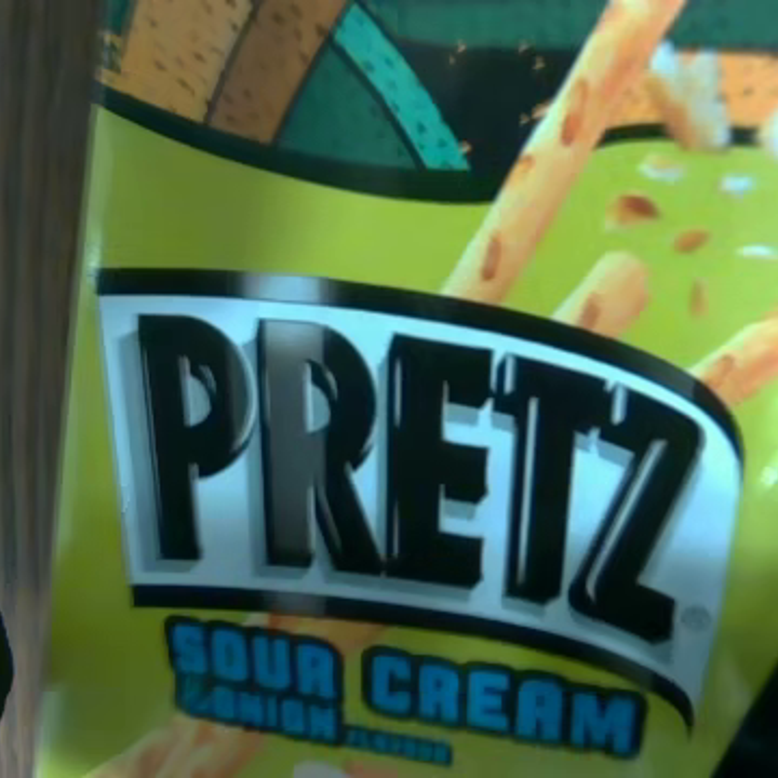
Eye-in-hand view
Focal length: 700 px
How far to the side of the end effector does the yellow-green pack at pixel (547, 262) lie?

Right by 1.9 centimeters

